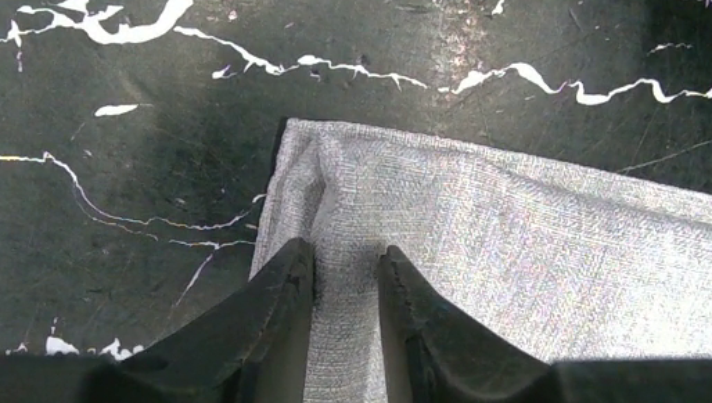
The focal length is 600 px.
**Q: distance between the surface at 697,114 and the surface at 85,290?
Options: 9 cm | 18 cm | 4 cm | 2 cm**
18 cm

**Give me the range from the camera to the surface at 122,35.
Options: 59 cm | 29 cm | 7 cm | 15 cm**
15 cm

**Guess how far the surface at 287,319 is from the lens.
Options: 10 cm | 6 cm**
10 cm

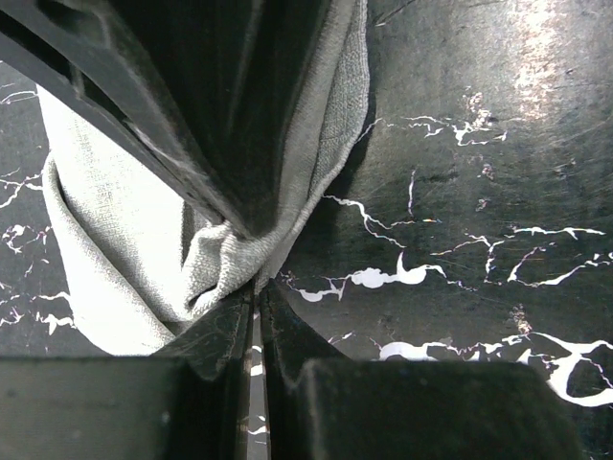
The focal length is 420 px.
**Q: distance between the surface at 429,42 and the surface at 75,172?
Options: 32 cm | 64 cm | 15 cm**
15 cm

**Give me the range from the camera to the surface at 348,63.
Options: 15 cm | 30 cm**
15 cm

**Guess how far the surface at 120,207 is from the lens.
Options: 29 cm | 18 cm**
18 cm

